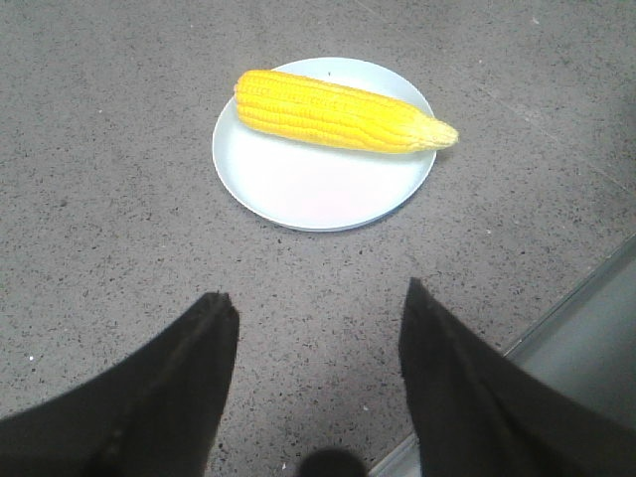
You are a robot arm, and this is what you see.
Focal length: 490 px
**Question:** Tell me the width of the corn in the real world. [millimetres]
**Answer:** Maybe 47 millimeters.

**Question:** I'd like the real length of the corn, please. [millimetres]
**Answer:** I'd say 177 millimeters.

